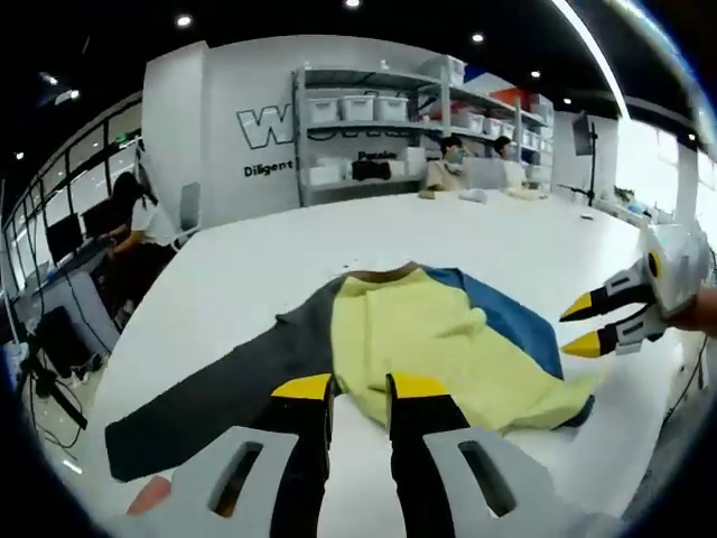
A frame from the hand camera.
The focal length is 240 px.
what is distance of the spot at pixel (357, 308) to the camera Looks like 375 mm.
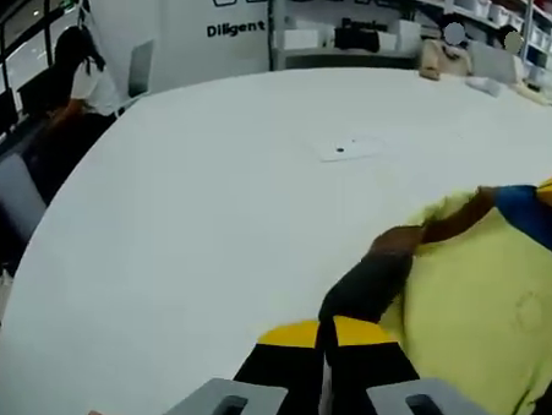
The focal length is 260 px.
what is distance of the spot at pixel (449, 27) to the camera Looks like 1351 mm.
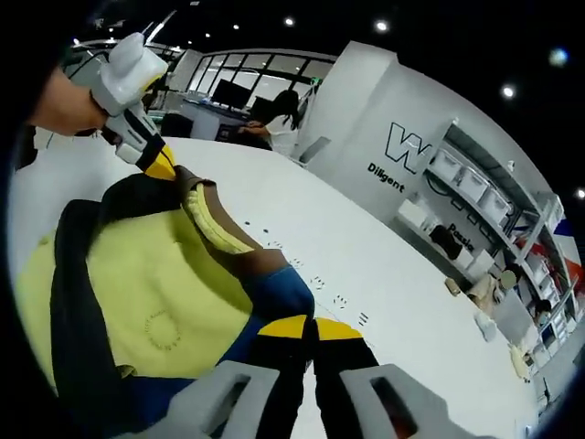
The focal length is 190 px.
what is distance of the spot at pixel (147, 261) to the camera Looks like 144 mm.
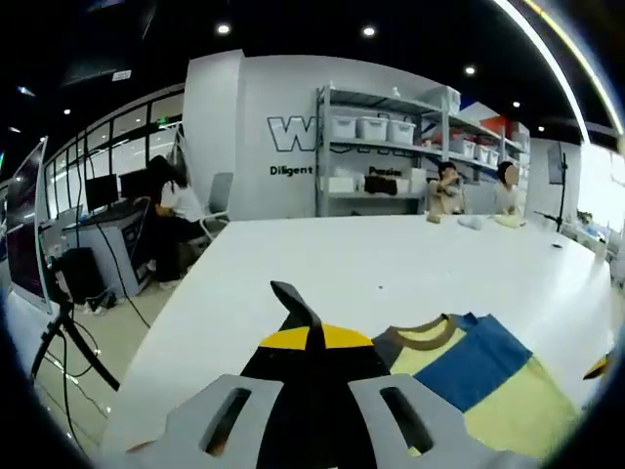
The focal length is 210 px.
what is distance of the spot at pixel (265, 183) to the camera Looks like 2451 mm.
